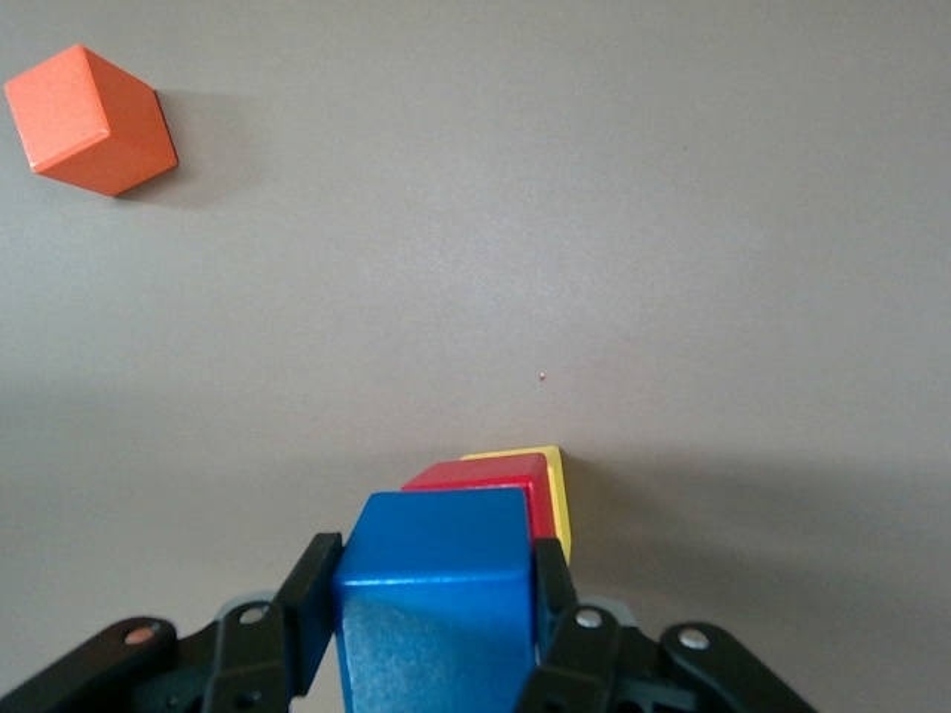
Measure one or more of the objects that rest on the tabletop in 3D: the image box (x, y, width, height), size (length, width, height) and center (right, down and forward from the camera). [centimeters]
1. orange cube: [4, 45, 173, 151], [5.5, 5.4, 4.9], [-20.3, -12.4, 31.4] cm

